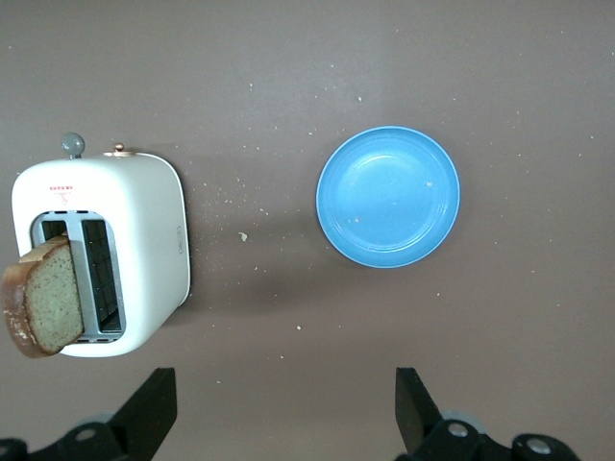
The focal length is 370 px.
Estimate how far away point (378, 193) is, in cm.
53.2
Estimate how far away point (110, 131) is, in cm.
51.5
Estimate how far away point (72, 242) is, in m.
0.390
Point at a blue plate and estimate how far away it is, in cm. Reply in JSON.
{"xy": [387, 194], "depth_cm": 53.2}
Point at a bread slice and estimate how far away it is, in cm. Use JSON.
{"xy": [41, 306], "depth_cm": 34.8}
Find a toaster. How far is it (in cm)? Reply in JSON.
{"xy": [116, 201], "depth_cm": 37.8}
